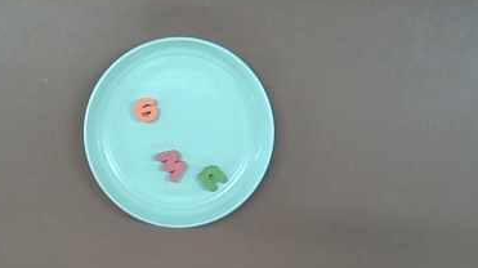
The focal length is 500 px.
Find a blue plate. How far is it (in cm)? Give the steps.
Pixel: (215, 120)
Opposite edges: (84, 132), (273, 132)
Size in pixels = 273 - 84 = 189 px
True size ~ 19.8 cm
Distance from the camera = focal length * true size / size in pixels = 500 * 19.8 / 189 = 52.4 cm
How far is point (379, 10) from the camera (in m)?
0.518
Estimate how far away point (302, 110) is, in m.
0.539
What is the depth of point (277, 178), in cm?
55.4
